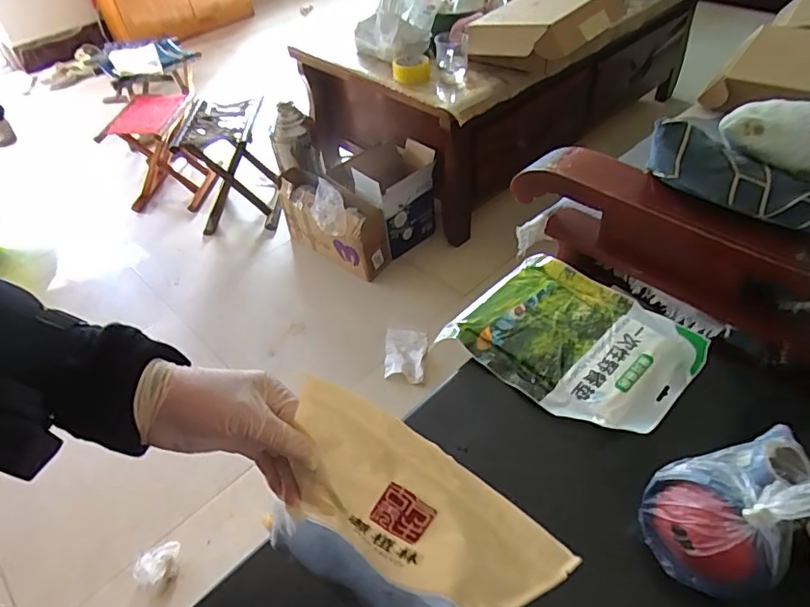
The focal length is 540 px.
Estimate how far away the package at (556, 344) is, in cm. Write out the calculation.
Edges: (481, 295), (676, 401)
Physical span ~ 31.0 cm
Span in pixels = sqrt((676 - 481)**2 + (401 - 295)**2) = 222 px
Depth = focal length * physical span / span in pixels = 540 * 31.0 / 222 = 75.4 cm
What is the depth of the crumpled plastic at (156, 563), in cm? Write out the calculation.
Edges: (132, 575), (179, 552)
Physical span ~ 10.5 cm
Span in pixels = sqrt((179 - 132)**2 + (575 - 552)**2) = 52 px
Depth = focal length * physical span / span in pixels = 540 * 10.5 / 52 = 109.0 cm
